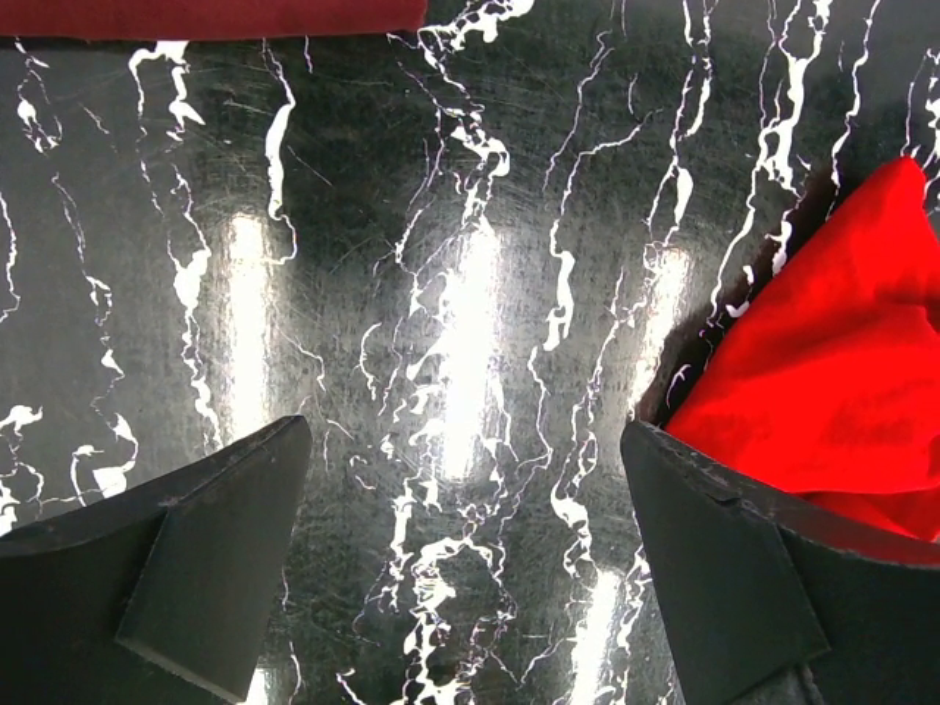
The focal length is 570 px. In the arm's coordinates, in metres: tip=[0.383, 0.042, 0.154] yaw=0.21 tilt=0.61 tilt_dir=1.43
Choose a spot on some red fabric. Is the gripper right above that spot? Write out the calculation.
Red fabric: pixel (138, 28)
Where the gripper would land: (400, 313)
Error right in the image ≈ -0.094 m
Error up in the image ≈ 0.115 m
Image right, in the arm's axes = (cos(yaw), sin(yaw)) = (cos(0.21), sin(0.21)) = (0.978, 0.208)
Image up, in the arm's axes = (-sin(yaw), cos(yaw)) = (-0.208, 0.978)
Move = error right * image right + error up * image up = -0.094 * (0.978, 0.208) + 0.115 * (-0.208, 0.978) = (-0.116, 0.093) m
Target = tip + move = (0.383, 0.042) + (-0.116, 0.093) = (0.267, 0.135) m
Distance to move = sqrt((-0.116)^2 + 0.093^2) = 0.149 m
Lined up (within 0.02 m)? 0.149 >= 0.02, so no
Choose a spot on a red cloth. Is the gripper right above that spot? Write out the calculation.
Red cloth: pixel (814, 400)
Where the gripper would land: (400, 313)
Error right in the image ≈ 0.199 m
Error up in the image ≈ -0.039 m
Image right, in the arm's axes = (cos(yaw), sin(yaw)) = (cos(0.21), sin(0.21)) = (0.978, 0.208)
Image up, in the arm's axes = (-sin(yaw), cos(yaw)) = (-0.208, 0.978)
Move = error right * image right + error up * image up = 0.199 * (0.978, 0.208) + (-0.039) * (-0.208, 0.978) = (0.203, 0.003) m
Target = tip + move = (0.383, 0.042) + (0.203, 0.003) = (0.586, 0.045) m
Distance to move = sqrt(0.203^2 + 0.003^2) = 0.203 m
Lined up (within 0.02 m)? 0.203 >= 0.02, so no
